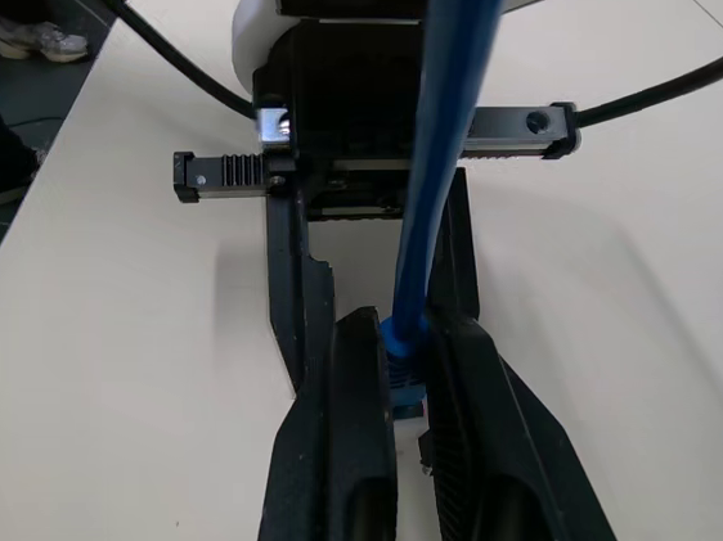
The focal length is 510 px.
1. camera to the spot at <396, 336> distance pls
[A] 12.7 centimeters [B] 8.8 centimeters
[B]
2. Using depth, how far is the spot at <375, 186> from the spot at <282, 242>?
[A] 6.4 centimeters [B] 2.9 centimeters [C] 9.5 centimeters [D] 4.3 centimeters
[B]
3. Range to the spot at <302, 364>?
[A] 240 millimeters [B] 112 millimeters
[B]
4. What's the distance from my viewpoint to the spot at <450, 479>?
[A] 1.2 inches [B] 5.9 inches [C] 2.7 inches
[C]
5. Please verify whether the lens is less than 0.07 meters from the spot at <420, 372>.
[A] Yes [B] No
[B]
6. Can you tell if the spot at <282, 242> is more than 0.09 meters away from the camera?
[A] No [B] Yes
[B]
